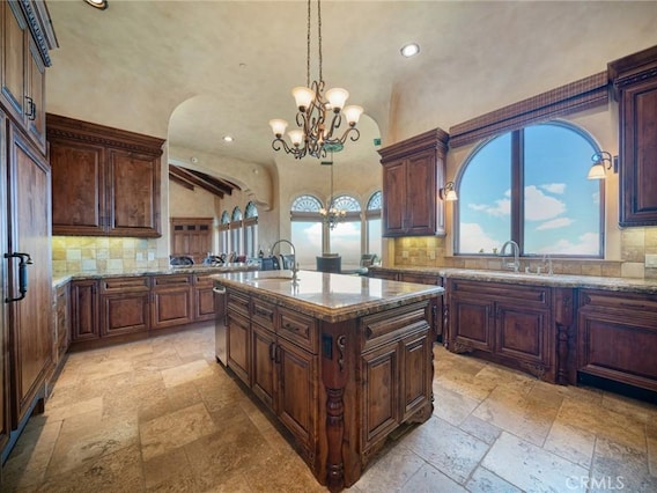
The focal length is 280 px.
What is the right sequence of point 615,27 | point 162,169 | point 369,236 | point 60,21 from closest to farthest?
point 615,27
point 60,21
point 162,169
point 369,236

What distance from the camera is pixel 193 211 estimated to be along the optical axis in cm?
1216

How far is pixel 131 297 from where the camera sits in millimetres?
3580

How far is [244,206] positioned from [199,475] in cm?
970

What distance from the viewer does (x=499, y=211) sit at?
342 cm

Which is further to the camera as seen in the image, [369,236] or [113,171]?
[369,236]

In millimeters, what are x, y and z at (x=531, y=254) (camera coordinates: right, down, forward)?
(2284, 86, 3116)

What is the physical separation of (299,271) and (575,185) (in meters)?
2.98

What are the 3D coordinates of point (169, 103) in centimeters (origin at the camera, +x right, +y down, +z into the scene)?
(-231, -208, 412)

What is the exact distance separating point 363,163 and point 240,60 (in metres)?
5.25

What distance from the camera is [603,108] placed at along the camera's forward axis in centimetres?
260

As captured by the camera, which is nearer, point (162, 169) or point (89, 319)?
point (89, 319)

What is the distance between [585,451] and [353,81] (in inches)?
172

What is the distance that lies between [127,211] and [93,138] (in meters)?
0.93

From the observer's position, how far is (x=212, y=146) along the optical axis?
6.73 meters

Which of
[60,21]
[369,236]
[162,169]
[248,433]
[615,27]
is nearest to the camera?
[248,433]

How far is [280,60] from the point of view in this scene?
11.7 feet

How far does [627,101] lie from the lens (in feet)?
7.44

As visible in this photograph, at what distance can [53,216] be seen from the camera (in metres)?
3.22

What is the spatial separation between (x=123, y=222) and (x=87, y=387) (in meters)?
2.03

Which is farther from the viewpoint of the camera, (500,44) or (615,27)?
(500,44)

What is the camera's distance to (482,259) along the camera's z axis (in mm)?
3496

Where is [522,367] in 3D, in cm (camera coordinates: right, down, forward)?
(186, 116, 266)
